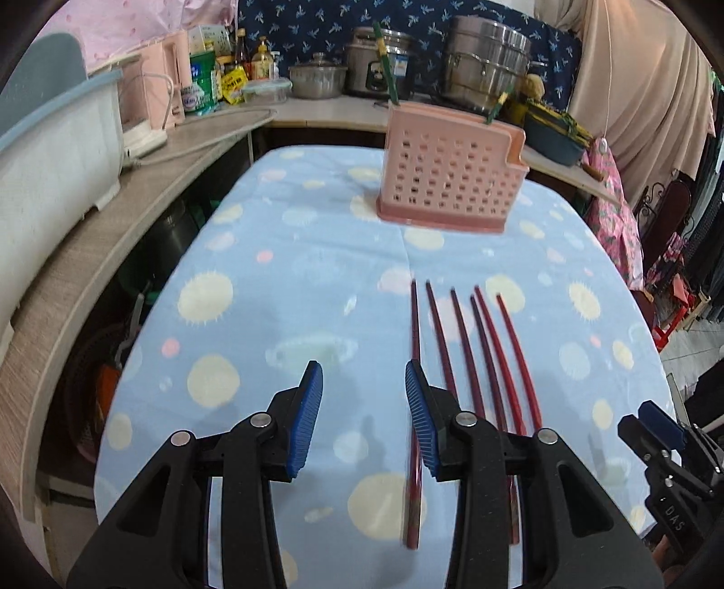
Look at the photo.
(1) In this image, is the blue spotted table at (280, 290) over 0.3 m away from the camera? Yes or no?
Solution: no
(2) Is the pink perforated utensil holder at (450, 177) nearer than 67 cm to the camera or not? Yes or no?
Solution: yes
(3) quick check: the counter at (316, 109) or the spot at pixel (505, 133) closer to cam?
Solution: the spot at pixel (505, 133)
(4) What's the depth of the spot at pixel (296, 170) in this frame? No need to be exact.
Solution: 43 cm
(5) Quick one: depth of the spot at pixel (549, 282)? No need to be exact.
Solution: 30 cm
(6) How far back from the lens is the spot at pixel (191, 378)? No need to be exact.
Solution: 19 cm
